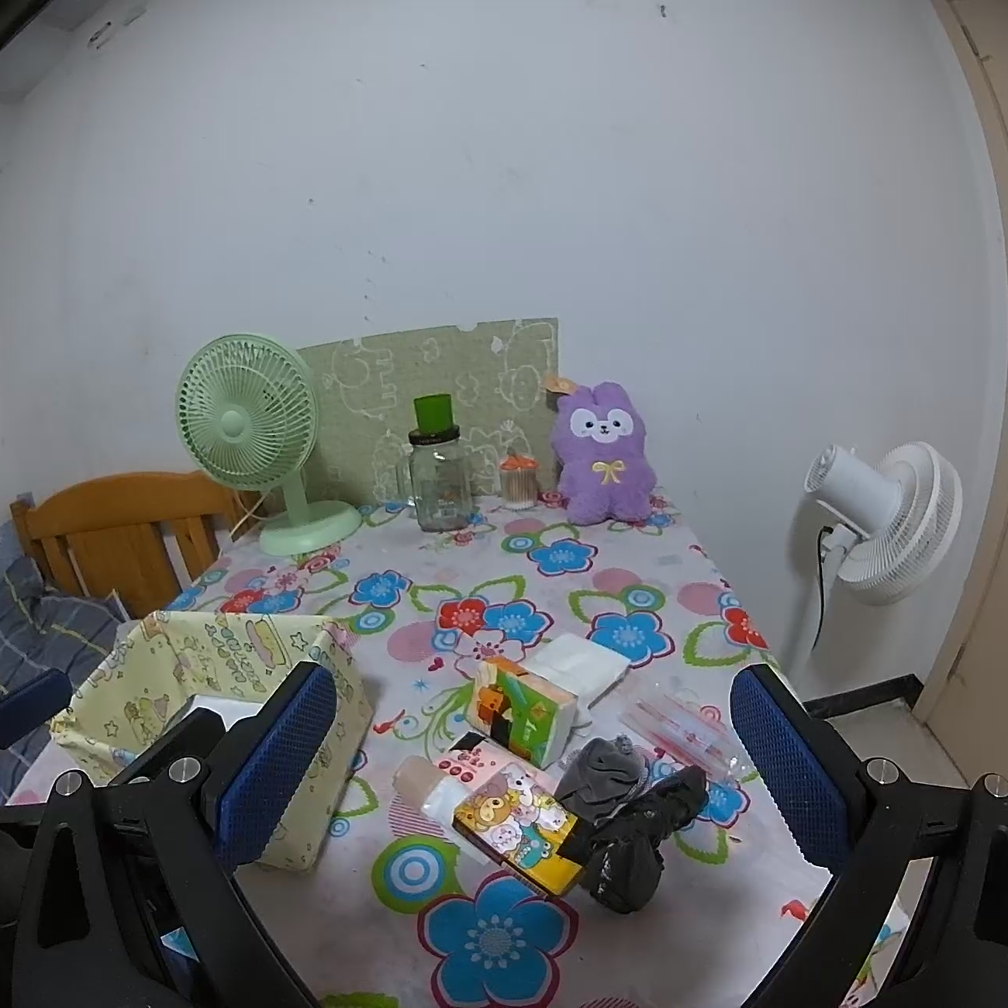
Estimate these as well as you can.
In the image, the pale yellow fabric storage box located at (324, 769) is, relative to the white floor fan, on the left.
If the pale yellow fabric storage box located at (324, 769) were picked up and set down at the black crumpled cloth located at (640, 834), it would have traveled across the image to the right.
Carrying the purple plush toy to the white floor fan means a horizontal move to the right in the frame.
